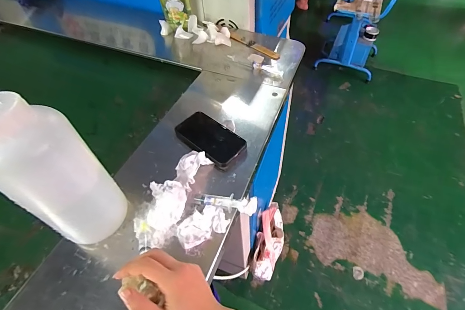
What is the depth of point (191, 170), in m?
0.464
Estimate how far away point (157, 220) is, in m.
0.402
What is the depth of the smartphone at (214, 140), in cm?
54.8
